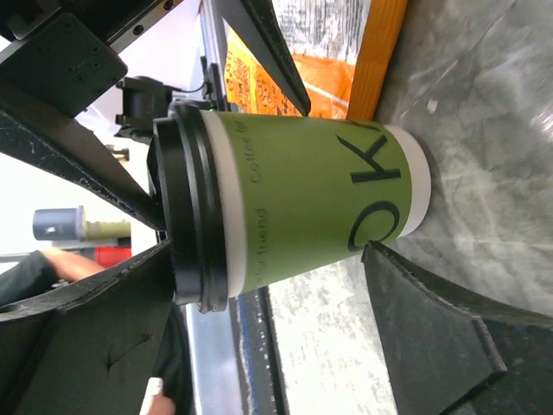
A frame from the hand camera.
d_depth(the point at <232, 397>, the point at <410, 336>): 39.7 cm
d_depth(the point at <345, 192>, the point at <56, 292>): 4.2 cm
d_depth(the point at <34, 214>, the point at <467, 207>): 211.1 cm
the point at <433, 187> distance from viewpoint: 16.4 cm
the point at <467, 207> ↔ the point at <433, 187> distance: 2.0 cm
